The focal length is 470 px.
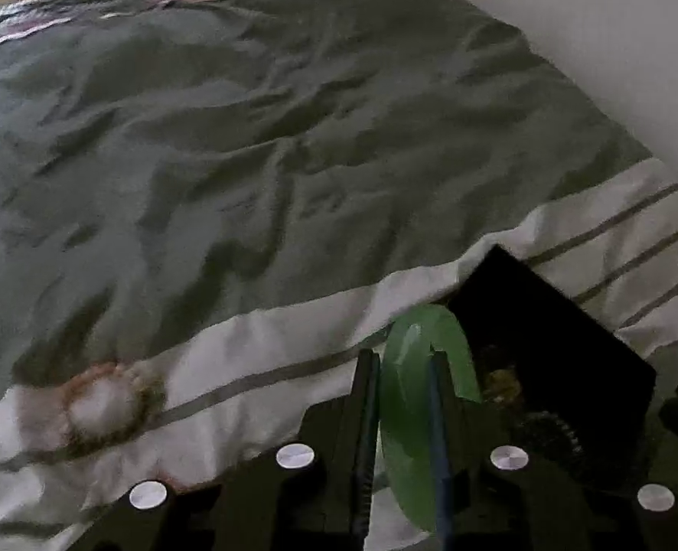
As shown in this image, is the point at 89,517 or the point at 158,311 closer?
the point at 89,517

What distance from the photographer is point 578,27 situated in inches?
25.11

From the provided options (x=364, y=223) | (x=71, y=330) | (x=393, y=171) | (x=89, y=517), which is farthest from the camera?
(x=393, y=171)

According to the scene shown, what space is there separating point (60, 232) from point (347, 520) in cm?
37.5

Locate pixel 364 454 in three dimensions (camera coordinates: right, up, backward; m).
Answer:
(0.004, -0.036, -0.090)

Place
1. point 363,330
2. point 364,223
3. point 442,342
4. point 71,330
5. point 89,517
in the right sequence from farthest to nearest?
point 364,223, point 363,330, point 71,330, point 89,517, point 442,342

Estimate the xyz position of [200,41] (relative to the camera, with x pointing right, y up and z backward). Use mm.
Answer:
(-169, 267, -487)

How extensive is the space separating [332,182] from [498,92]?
260 millimetres

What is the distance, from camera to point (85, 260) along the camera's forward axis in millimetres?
338

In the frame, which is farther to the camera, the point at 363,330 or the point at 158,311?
the point at 363,330

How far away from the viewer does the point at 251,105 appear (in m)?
0.455

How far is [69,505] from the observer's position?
234 millimetres

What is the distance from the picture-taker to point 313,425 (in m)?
0.097

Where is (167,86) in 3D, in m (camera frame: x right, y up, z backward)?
(-0.194, 0.202, -0.464)

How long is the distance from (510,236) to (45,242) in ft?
1.347

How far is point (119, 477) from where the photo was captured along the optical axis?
261mm

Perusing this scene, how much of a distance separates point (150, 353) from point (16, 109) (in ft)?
1.137

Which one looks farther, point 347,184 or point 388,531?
point 347,184

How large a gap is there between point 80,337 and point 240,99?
11.41 inches

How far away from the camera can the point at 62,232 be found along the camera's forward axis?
0.351 m

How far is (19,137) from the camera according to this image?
0.377 meters

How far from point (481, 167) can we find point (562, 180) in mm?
87

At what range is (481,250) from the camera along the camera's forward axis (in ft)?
1.311
